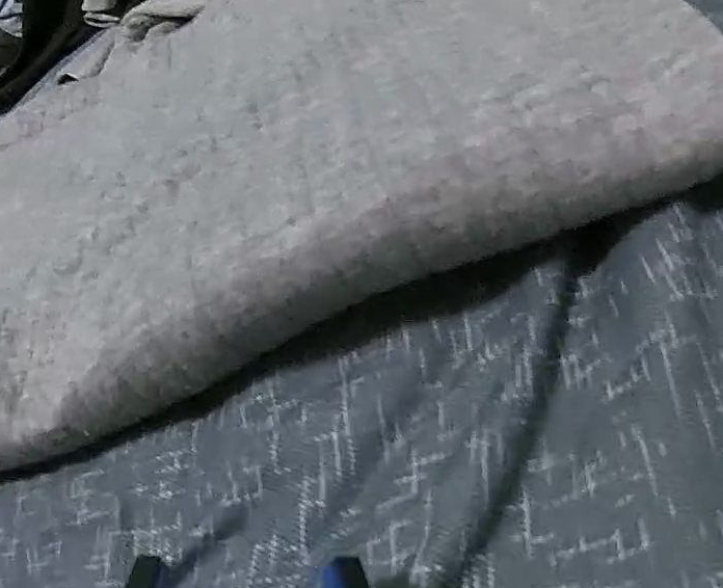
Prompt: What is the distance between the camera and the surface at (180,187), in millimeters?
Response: 241

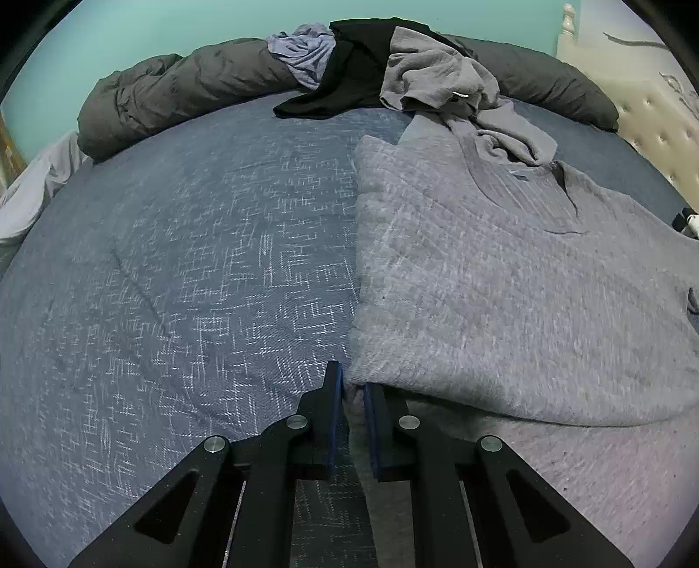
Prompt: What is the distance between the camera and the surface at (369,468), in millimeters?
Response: 109

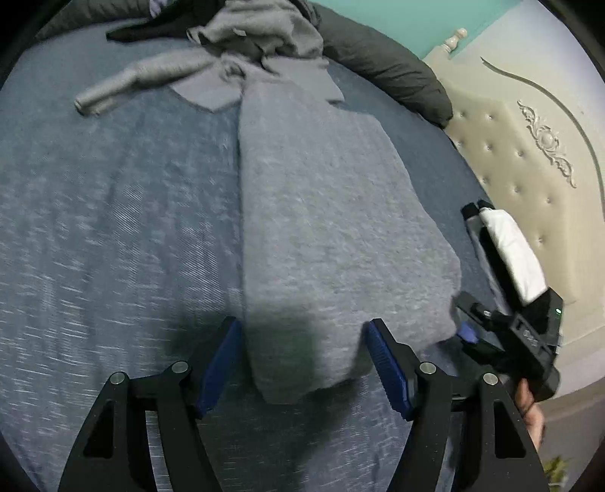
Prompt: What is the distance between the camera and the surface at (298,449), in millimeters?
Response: 118

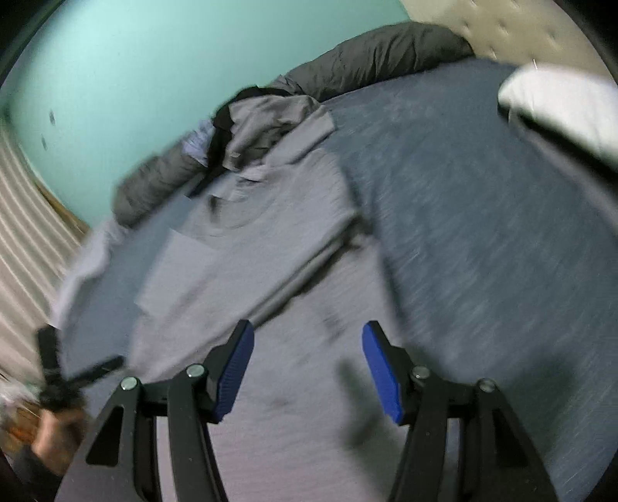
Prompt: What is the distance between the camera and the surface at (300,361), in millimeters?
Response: 193

